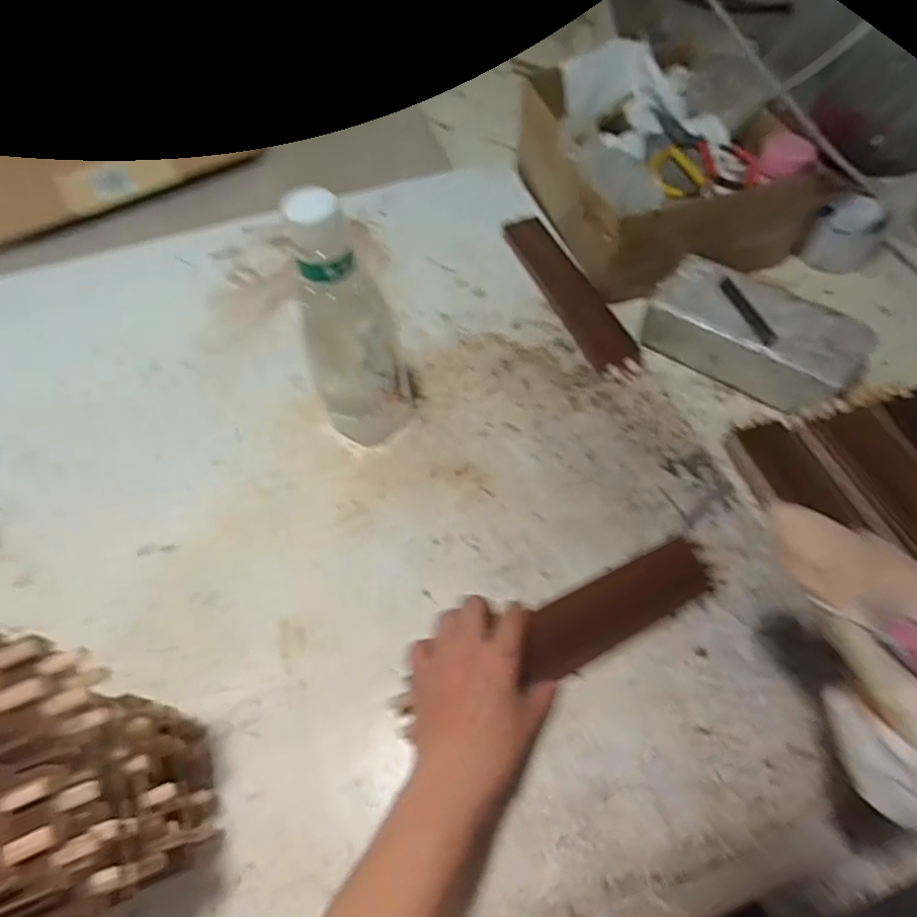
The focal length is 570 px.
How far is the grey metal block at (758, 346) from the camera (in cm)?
60.9
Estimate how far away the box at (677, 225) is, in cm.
71.6
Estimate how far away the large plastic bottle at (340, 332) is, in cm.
48.1
